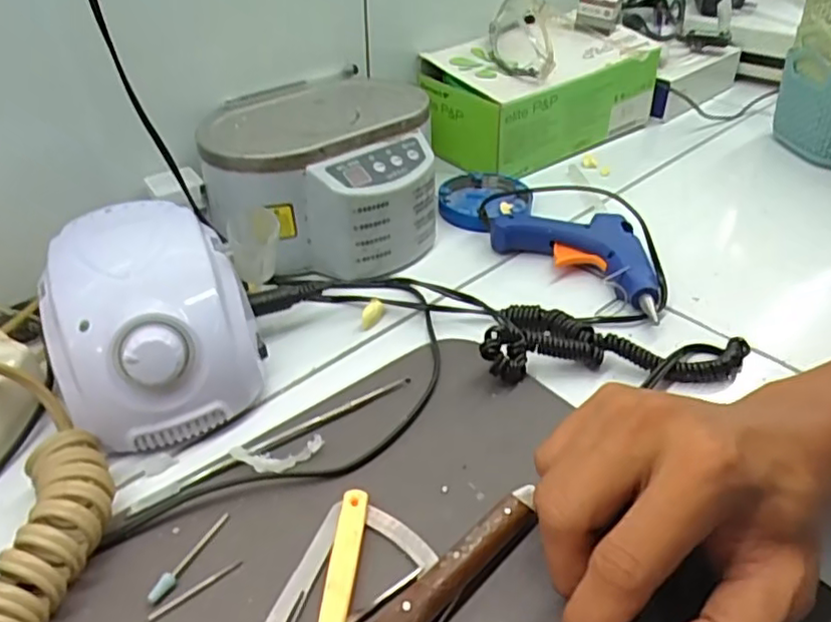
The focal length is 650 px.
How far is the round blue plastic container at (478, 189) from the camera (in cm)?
55.1
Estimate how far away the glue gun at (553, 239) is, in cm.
46.7
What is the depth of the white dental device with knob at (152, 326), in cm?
37.3
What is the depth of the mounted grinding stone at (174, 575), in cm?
29.4
